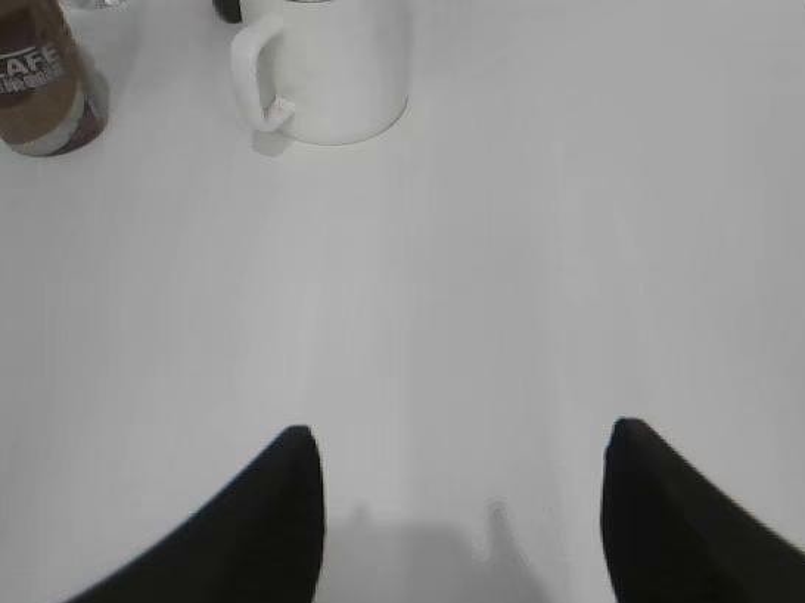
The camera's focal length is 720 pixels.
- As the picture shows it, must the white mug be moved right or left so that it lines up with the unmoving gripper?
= right
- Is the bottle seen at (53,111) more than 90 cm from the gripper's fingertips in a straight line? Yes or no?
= No.
